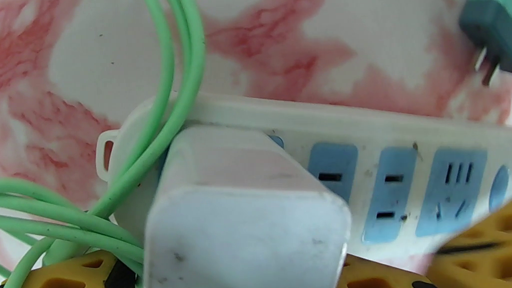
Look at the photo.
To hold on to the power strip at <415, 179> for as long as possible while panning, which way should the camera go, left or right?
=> right
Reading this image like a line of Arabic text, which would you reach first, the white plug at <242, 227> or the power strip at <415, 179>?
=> the power strip
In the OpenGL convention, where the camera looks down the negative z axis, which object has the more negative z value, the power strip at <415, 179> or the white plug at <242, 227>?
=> the power strip
